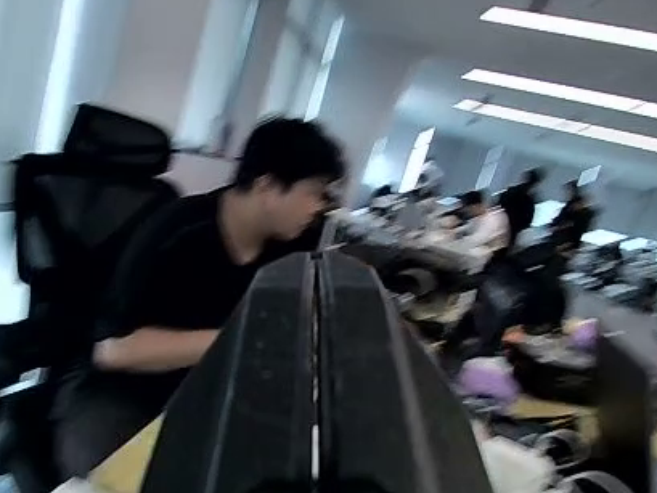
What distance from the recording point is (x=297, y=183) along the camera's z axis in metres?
0.98

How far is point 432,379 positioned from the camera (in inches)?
2.58

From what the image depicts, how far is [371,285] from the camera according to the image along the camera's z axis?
78 millimetres

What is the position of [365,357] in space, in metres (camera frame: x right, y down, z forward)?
(0.005, 0.015, 0.064)

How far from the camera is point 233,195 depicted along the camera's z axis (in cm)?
101.8

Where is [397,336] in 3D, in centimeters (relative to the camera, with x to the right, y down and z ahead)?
(1.0, 1.3, 6.8)

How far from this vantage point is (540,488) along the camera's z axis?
0.57m

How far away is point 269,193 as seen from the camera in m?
0.98

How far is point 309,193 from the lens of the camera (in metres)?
0.99

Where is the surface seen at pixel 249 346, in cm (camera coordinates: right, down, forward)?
(-1.1, 1.3, 6.5)

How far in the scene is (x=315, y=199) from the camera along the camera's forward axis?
997 millimetres

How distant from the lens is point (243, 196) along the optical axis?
3.287ft
